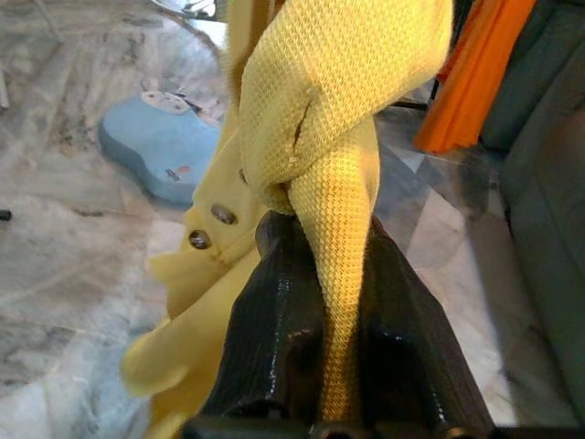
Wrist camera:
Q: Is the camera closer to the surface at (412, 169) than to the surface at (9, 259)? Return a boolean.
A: False
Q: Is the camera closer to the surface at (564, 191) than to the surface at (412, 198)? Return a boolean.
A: True
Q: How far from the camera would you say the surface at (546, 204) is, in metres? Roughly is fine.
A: 0.87
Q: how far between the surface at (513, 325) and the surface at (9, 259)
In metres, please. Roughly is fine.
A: 1.26
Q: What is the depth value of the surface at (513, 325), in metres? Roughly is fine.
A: 0.93
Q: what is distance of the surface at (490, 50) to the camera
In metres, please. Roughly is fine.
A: 0.82
